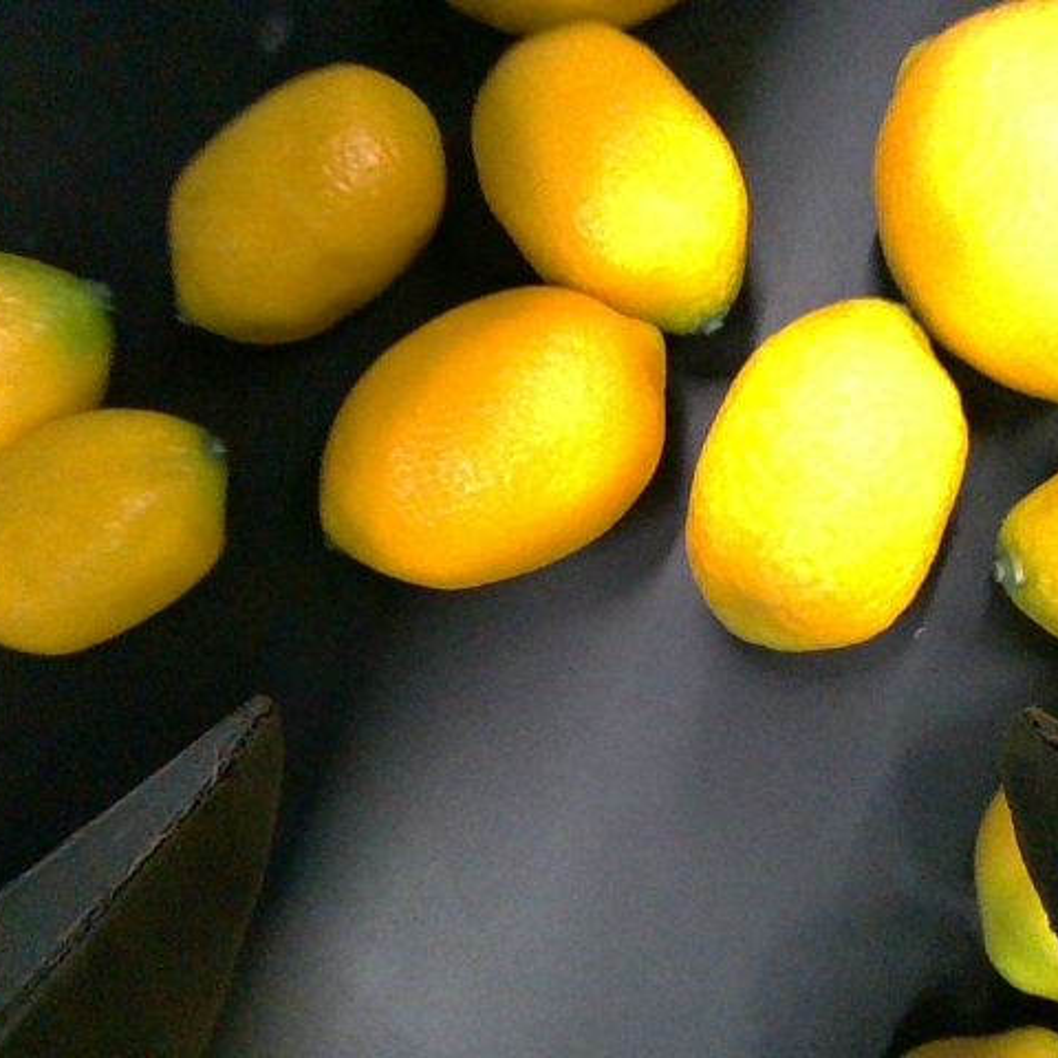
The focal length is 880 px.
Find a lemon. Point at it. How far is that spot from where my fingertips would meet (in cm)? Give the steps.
Where the fingertips would meet: pixel (637, 736), depth ≈ 10.0 cm
Lemon: pixel (829, 463), depth ≈ 16.6 cm
Ahead = object depth - fingertip depth = 16.6 - 10.0 = 6.6 cm
Right of the fingertips ≈ 4.2 cm
Down from the fingertips ≈ -3.7 cm
Straight-line distance = sqrt(ahead^2 + right^2 + down^2) = sqrt(6.6^2 + 4.2^2 + (-3.7)^2) = 8.7 cm
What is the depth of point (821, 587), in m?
0.168
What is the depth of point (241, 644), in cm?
24.2
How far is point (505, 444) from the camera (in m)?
0.178
